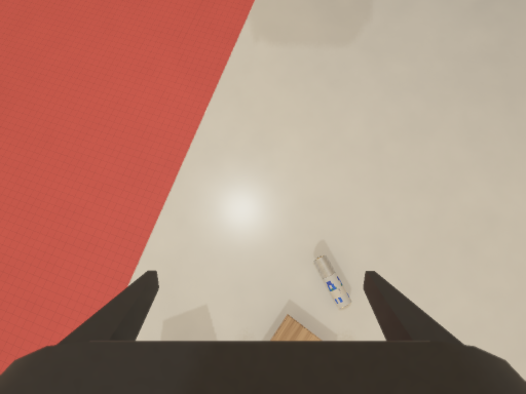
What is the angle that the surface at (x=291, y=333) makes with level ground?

around 0 degrees

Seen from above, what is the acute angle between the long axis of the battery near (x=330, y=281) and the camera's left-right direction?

around 63 degrees

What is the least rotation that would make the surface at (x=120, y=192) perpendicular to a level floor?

around 90 degrees

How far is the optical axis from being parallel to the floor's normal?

around 16 degrees

